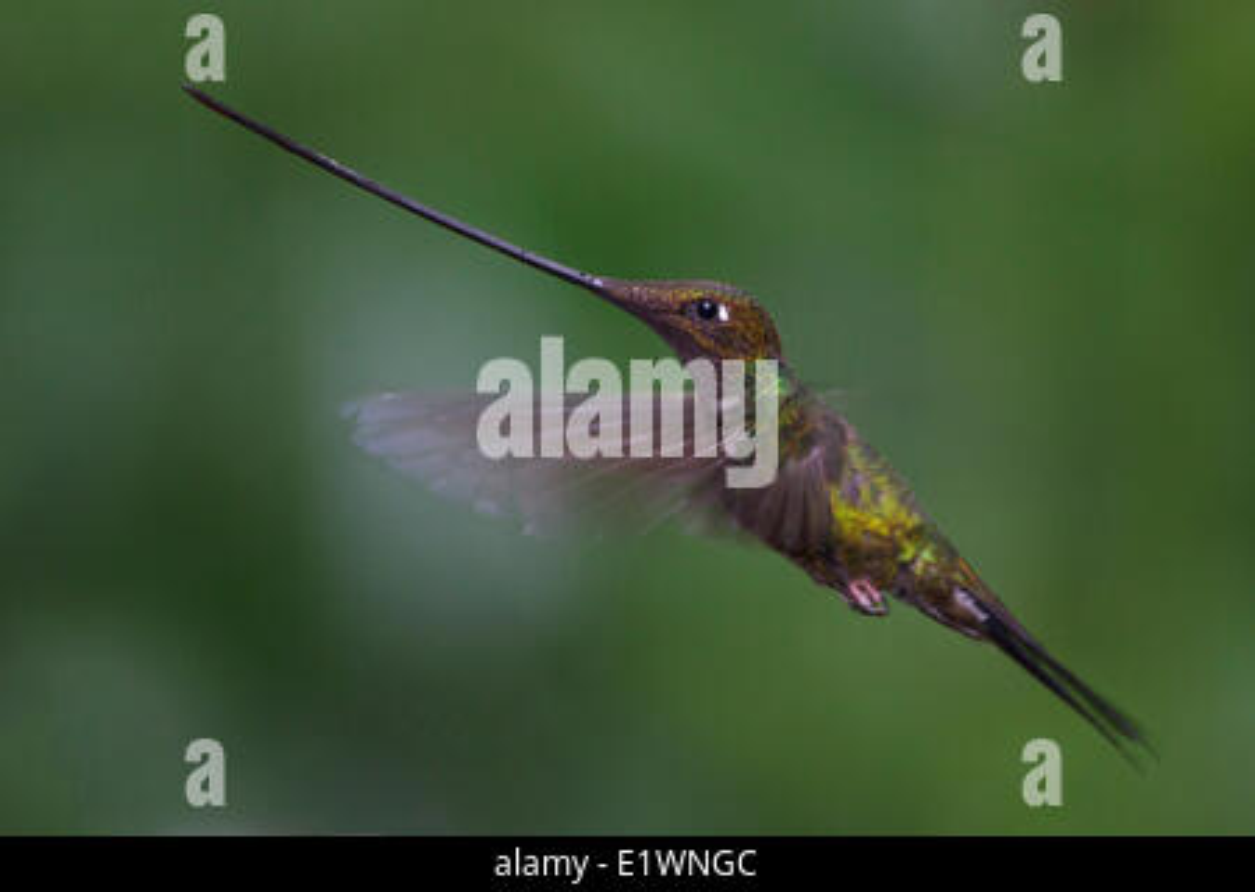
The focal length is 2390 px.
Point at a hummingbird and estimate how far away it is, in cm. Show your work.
Location: (787, 519)
Opposite edges: (193, 93), (1147, 745)
Apparent size = √((1147 − 193)² + (745 − 93)²) = 1156 px
Real size ≈ 22.0 cm
Depth = focal length × real size ÷ apparent size = 2390 × 22.0 ÷ 1156 = 45.5 cm
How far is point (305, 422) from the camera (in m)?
0.61
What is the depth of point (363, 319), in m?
0.61
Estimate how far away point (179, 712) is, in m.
0.60
